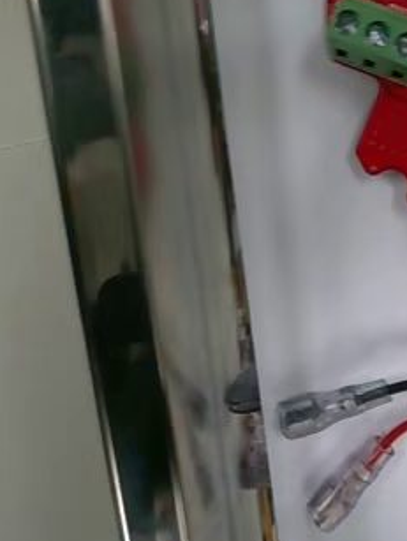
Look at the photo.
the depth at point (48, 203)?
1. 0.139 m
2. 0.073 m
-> 1.
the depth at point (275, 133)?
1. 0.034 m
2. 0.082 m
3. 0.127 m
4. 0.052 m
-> 3.
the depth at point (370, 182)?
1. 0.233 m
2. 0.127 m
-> 2.
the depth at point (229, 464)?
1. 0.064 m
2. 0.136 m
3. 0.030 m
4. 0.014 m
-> 2.
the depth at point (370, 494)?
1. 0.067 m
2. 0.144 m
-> 2.
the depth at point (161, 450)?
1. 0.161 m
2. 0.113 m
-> 2.
